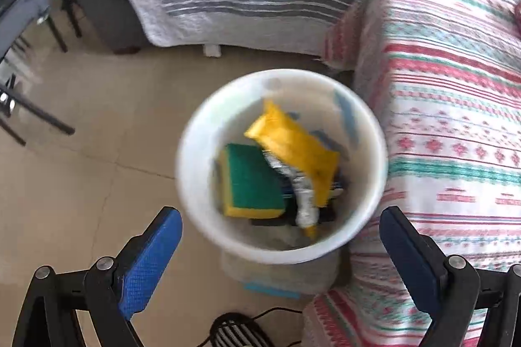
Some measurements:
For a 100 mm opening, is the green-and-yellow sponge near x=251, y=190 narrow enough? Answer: yes
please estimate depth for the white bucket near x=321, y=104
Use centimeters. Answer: It's about 26.8 cm away.
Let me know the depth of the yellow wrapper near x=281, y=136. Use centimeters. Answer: About 26.6 cm.
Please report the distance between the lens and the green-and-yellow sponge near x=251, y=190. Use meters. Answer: Depth: 0.262 m.
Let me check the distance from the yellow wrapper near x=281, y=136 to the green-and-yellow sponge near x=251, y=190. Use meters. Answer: Roughly 0.065 m in a straight line.
